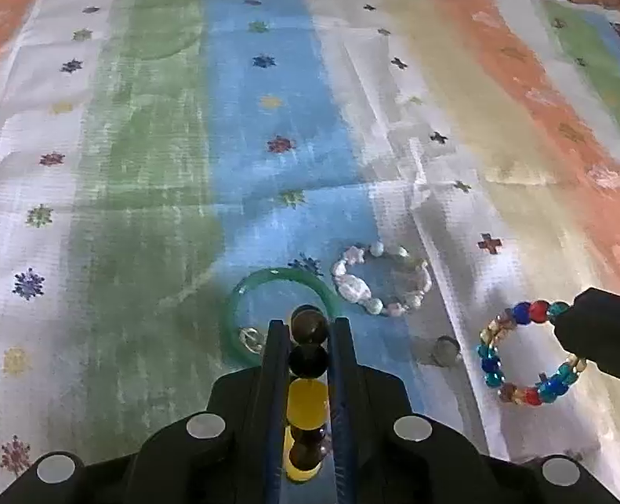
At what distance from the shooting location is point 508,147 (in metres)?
0.416

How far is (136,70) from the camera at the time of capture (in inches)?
16.03

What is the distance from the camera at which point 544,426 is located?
271mm

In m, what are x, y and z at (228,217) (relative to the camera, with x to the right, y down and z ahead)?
(-0.058, -0.024, 0.336)

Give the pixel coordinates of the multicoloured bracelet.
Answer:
[525, 354]

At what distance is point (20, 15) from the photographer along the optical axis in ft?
1.438

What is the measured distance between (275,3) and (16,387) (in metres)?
0.474

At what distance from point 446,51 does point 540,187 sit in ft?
0.689

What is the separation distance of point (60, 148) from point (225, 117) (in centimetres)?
14.1

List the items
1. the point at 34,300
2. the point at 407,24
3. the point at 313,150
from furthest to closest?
the point at 407,24 > the point at 313,150 > the point at 34,300

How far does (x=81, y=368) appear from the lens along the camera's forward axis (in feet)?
0.838

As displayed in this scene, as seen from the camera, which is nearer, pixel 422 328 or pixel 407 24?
pixel 422 328

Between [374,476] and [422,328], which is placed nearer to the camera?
[374,476]

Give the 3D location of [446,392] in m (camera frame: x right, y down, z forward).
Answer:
(0.084, 0.088, 0.283)

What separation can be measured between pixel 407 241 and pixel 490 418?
0.453 ft

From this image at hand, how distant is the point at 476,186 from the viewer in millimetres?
381

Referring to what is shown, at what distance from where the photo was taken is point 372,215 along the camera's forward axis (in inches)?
13.86

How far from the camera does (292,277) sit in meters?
0.317
